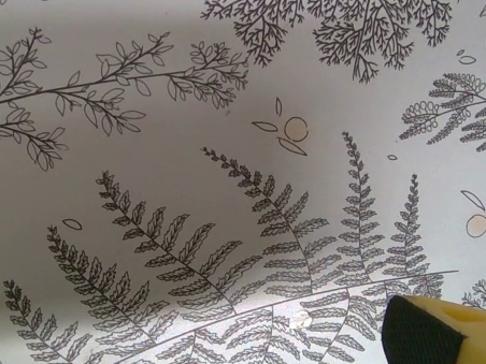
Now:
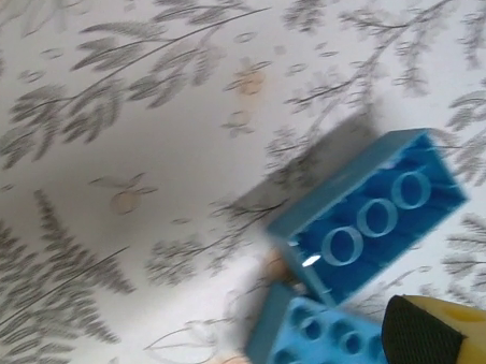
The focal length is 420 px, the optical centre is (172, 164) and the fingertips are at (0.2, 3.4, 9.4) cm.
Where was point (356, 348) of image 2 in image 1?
out of view
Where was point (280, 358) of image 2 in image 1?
out of view
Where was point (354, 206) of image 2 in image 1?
out of view
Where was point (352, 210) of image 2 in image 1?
out of view
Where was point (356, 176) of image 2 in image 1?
out of view
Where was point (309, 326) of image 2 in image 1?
out of view
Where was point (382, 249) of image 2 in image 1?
out of view
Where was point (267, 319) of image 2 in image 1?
out of view
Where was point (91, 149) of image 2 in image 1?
[476, 159]
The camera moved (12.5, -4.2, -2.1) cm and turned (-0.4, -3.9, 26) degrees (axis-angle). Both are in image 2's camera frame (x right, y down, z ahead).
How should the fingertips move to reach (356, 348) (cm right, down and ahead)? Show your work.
Match in image 1: out of view, so can't triangulate
Depth: about 14.3 cm
Right of the camera = (x - centre x) * depth / focal length = (356 - 172) * 14.3 / 420 = 6.3 cm
Down from the camera = (y - centre y) * depth / focal length = (348 - 164) * 14.3 / 420 = 6.3 cm
Offset = (right, down, depth) - fingertips = (6.3, 6.3, 14.3) - (0.2, 3.4, 9.4) = (6.1, 2.9, 4.9) cm
If I closed now, would that point be between the fingertips? no
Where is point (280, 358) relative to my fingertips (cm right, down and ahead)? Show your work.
Match in image 1: out of view, so can't triangulate
Depth: about 14.2 cm
Right of the camera = (x - centre x) * depth / focal length = (280 - 172) * 14.2 / 420 = 3.7 cm
Down from the camera = (y - centre y) * depth / focal length = (358 - 164) * 14.2 / 420 = 6.6 cm
Offset = (right, down, depth) - fingertips = (3.7, 6.6, 14.2) - (0.2, 3.4, 9.4) = (3.5, 3.2, 4.8) cm
If I closed now, would that point be between the fingertips? no
